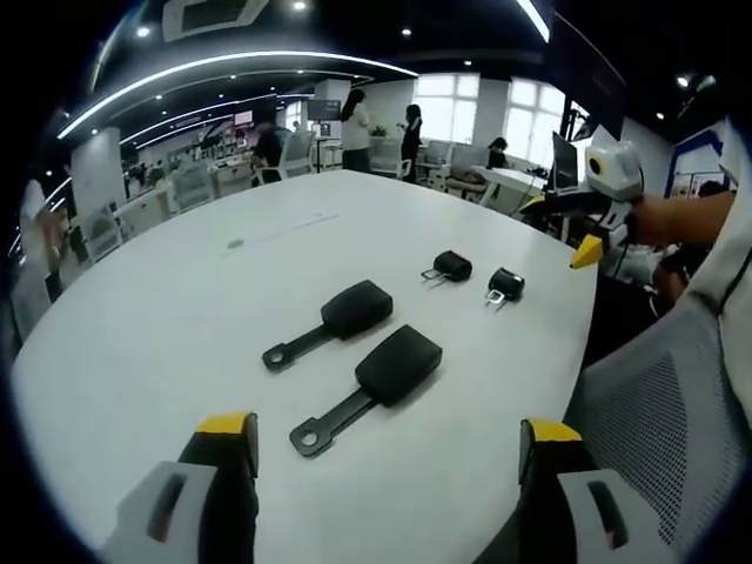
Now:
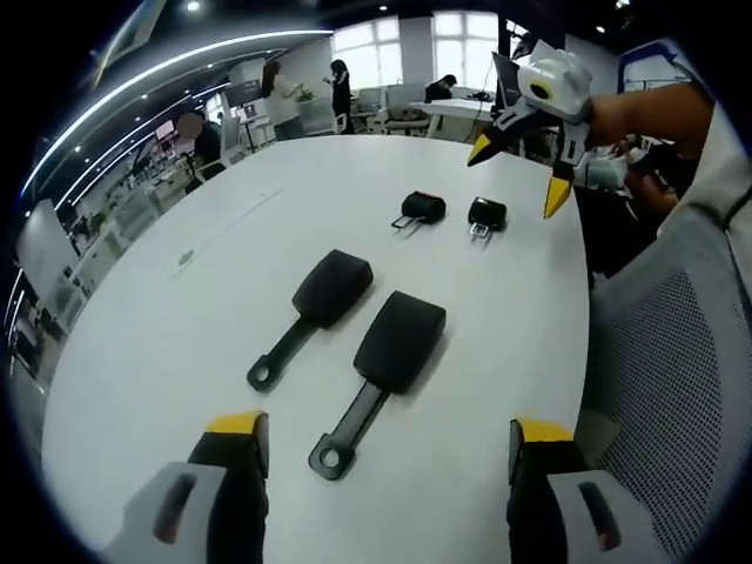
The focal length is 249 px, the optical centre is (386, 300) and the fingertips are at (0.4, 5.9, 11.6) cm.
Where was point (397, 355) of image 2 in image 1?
[393, 372]
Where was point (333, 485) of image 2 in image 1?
[306, 462]
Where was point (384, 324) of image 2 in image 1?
[389, 347]
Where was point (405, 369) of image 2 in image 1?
[397, 387]
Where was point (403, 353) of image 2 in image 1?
[398, 372]
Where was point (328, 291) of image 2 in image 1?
[352, 311]
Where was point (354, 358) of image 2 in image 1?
[356, 366]
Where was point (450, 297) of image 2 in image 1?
[452, 344]
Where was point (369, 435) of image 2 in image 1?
[350, 430]
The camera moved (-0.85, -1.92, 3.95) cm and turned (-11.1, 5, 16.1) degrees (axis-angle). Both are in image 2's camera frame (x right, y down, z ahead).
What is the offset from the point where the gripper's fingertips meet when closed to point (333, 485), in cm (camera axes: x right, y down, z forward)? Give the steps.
Same point in image 1: (306, 462)
Lens distortion: too large to triangulate
Depth ~ 13.5 cm
Right of the camera ~ -3.7 cm
Down from the camera ~ 12.9 cm
Offset = (right, down, depth) - fingertips = (-3.7, 12.9, 13.5) - (0.4, 5.9, 11.6) = (-4.1, 7.0, 1.9) cm
Would closing now pinch that exact spot? no
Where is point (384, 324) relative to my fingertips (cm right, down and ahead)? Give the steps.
Same point in image 1: (389, 347)
Lens distortion: small
Without the rotation = (389, 347) rotated by (11.1, -5, -16.1) degrees = (374, 299)
Parallax in y = 299 - 324 = -25 px
Pixels from centre = 299 - 300 = -1 px
Depth = (focal length * move down - pixels from centre * move ahead) / parallax = (249 * (-1.92) - (-1) * 3.95) / (-25) = (-478.08 - (-3.95)) / (-25) = -474.13 / (-25) = 19.0 cm
Right of the camera = (x - centre x) * depth / focal length = (384 - 386) * 19.0 / 249 = -0.2 cm
Down from the camera = (y - centre y) * depth / focal length = (324 - 300) * 19.0 / 249 = 1.8 cm
Offset = (right, down, depth) - fingertips = (-0.2, 1.8, 19.0) - (0.4, 5.9, 11.6) = (-0.6, -4.1, 7.4) cm
Would closing now pinch that exact spot? no
